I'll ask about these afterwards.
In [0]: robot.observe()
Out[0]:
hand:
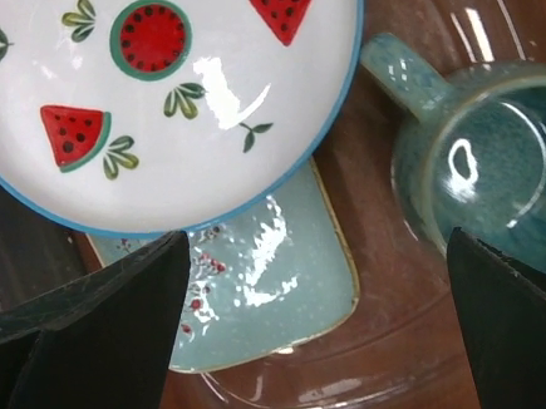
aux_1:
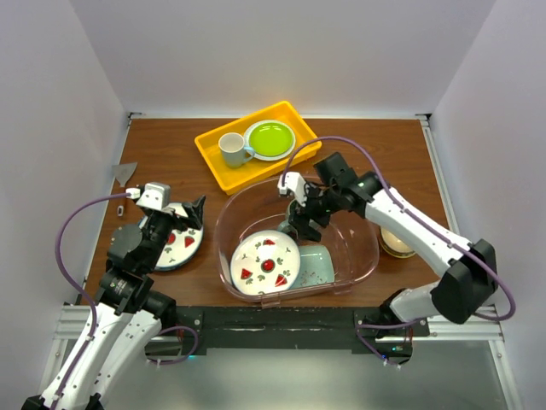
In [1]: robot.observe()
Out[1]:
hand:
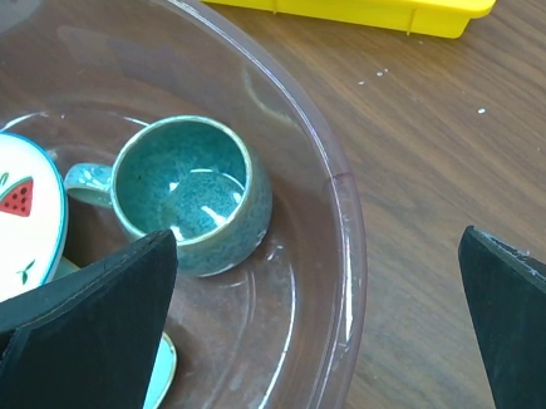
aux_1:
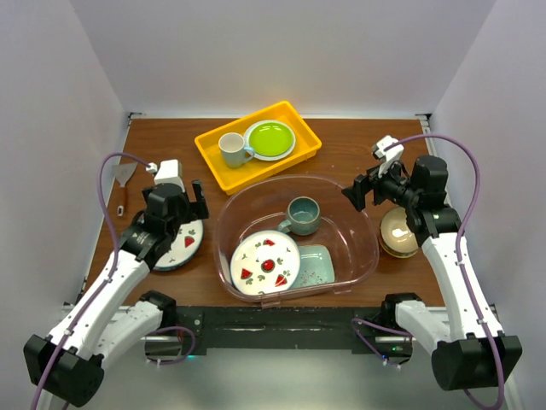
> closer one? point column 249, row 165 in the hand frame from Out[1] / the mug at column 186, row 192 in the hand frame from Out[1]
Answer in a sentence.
In the comparison between point column 249, row 165 in the hand frame from Out[1] and the mug at column 186, row 192 in the hand frame from Out[1], the closer to the camera is point column 249, row 165 in the hand frame from Out[1].
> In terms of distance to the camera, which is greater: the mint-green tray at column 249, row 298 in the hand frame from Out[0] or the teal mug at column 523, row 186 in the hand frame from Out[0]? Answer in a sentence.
Out of the mint-green tray at column 249, row 298 in the hand frame from Out[0] and the teal mug at column 523, row 186 in the hand frame from Out[0], the one further from the camera is the mint-green tray.
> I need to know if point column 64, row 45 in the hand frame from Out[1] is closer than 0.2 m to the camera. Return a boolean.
false
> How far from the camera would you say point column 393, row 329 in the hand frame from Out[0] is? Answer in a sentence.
The estimated depth of point column 393, row 329 in the hand frame from Out[0] from the camera is 0.305 m.
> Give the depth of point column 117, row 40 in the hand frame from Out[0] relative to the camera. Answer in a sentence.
Point column 117, row 40 in the hand frame from Out[0] has a depth from the camera of 0.248 m.
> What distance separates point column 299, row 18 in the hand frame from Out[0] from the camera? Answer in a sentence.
Point column 299, row 18 in the hand frame from Out[0] is at a depth of 0.228 m.
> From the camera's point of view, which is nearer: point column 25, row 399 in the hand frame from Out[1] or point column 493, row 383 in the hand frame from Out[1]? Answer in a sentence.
Point column 25, row 399 in the hand frame from Out[1] and point column 493, row 383 in the hand frame from Out[1] differ in depth, and the closer of them is point column 25, row 399 in the hand frame from Out[1].
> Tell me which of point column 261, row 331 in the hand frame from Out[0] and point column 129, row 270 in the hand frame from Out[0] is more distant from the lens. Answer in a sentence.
Out of point column 261, row 331 in the hand frame from Out[0] and point column 129, row 270 in the hand frame from Out[0], the one further from the camera is point column 261, row 331 in the hand frame from Out[0].
